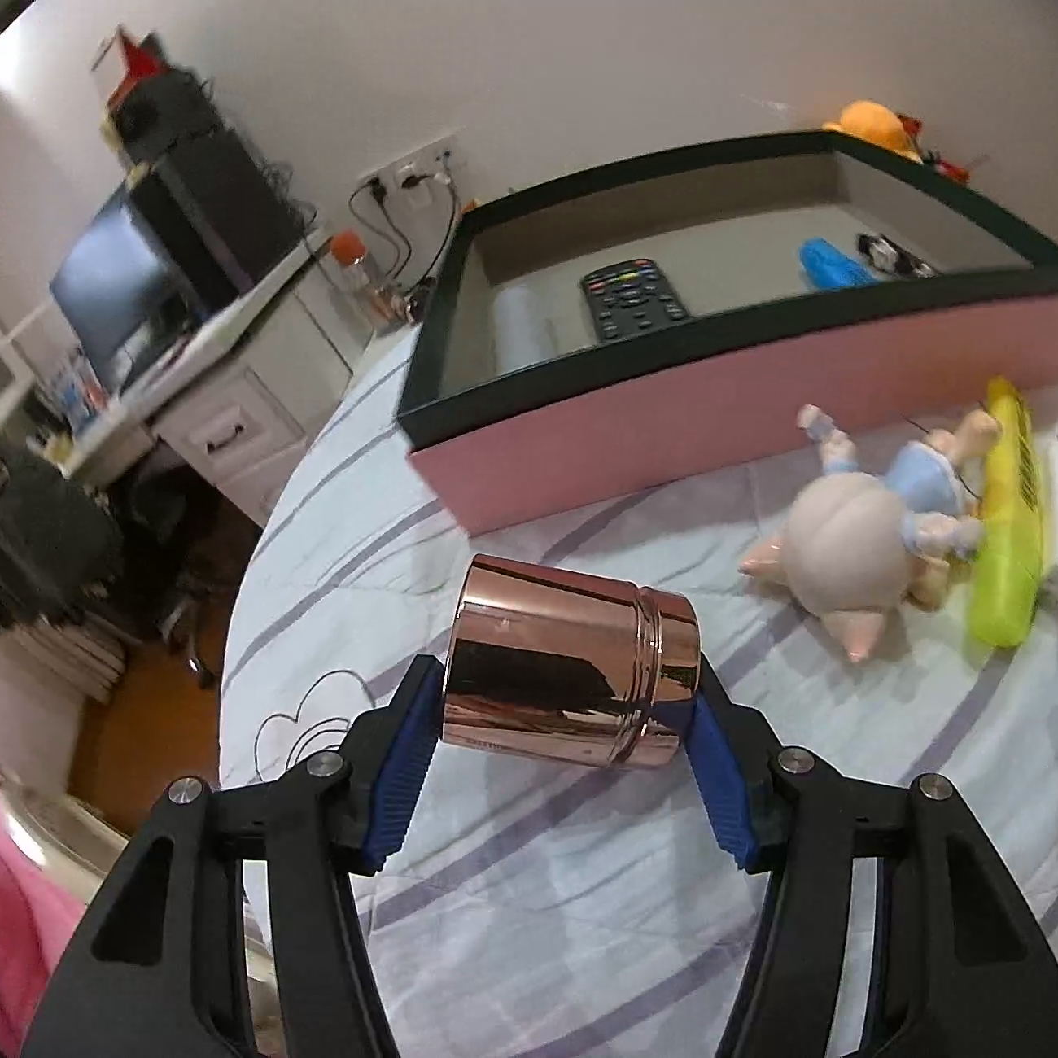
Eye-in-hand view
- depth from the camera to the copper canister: 10 centimeters
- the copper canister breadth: 5 centimeters
